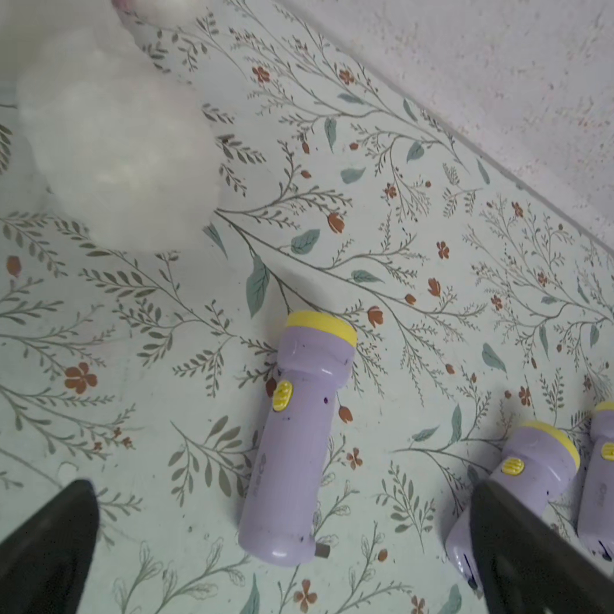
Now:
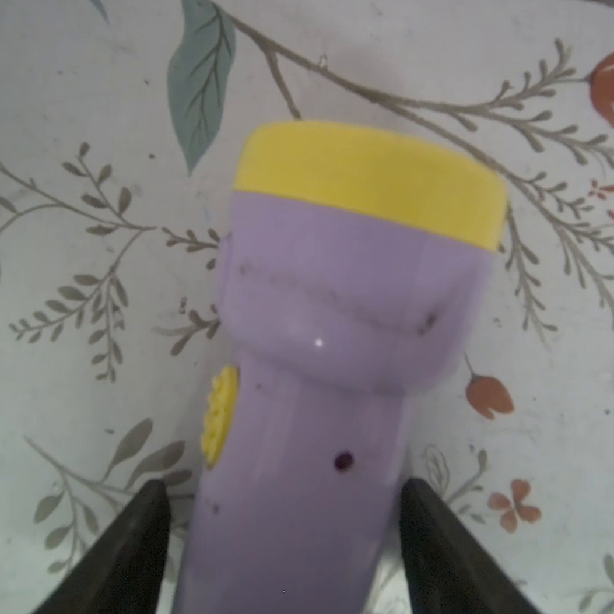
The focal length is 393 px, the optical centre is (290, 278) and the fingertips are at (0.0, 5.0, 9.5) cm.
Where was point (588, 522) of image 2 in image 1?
[376, 465]
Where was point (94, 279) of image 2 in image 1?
[211, 352]
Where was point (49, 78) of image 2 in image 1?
[203, 273]
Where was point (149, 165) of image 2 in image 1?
[237, 312]
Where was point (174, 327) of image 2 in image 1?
[240, 377]
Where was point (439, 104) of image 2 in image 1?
[329, 311]
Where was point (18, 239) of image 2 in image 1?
[182, 332]
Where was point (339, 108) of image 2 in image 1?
[301, 306]
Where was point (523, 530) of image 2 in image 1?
[357, 468]
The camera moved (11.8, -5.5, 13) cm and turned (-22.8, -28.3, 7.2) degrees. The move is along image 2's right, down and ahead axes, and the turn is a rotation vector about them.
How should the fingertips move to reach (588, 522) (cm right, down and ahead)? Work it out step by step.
Match in image 1: (376, 465)
Lens distortion: small
Without the rotation = (376, 465) rotated by (22.8, 28.3, -7.2) degrees = (622, 292)
Disparity in y = 292 − 522 = -230 px
Pixels from centre = 292 − 278 = 14 px
Depth = (focal length × move down − pixels from centre × move ahead) ÷ disparity = (393 × (-5.5) − 14 × 13) ÷ (-230) = (-2161.5 − 182) ÷ (-230) = -2343.5 ÷ (-230) = 10.2 cm
Right of the camera ≈ 7.8 cm
Down from the camera ≈ 6.0 cm
Offset = (right, down, depth) − fingertips = (7.8, 6.0, 10.2) − (0.0, 5.0, 9.5) = (7.8, 1.0, 0.7) cm
Would the fingertips close on that exact spot? no
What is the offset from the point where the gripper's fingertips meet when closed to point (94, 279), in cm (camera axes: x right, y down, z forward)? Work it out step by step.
Match in image 1: (211, 352)
Lens distortion: small
Without the rotation = (211, 352) rotated by (22.8, 28.3, -7.2) degrees = (412, 187)
Disparity in x = 412 − 94 = 318 px
Pixels from centre = 412 − 290 = 122 px
Depth = (focal length × move right − pixels from centre × move ahead) ÷ disparity = (393 × 11.8 − 122 × 13) ÷ 318 = (4637.4 − 1586) ÷ 318 = 3051.4 ÷ 318 = 9.6 cm
Right of the camera = (x − centre x) × depth ÷ focal length = (94 − 290) × 9.6 ÷ 393 = -4.8 cm
Down from the camera = (y − centre y) × depth ÷ focal length = (279 − 278) × 9.6 ÷ 393 = 0.0 cm
Offset = (right, down, depth) − fingertips = (-4.8, 0.0, 9.6) − (0.0, 5.0, 9.5) = (-4.8, -5.0, 0.1) cm
Would the fingertips close on that exact spot? no
